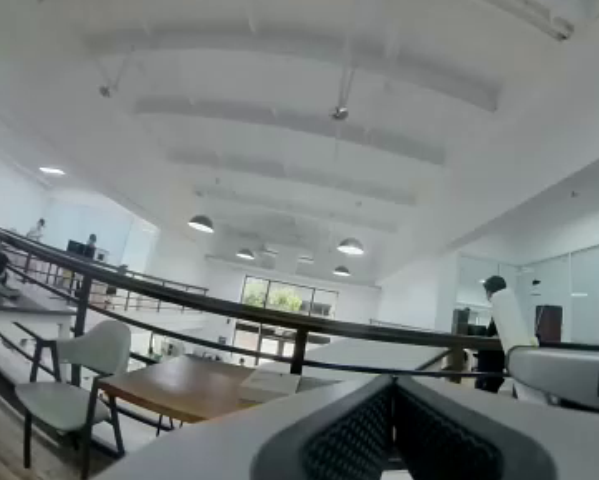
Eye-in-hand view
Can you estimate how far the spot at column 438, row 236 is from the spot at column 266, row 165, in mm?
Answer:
3807 mm
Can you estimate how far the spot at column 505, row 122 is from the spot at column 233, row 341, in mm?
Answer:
8981 mm
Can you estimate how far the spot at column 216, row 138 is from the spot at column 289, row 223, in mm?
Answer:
3085 mm
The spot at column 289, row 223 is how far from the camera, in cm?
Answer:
728.2 cm
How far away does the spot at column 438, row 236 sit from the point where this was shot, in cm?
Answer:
339.8 cm
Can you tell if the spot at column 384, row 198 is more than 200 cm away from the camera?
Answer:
yes
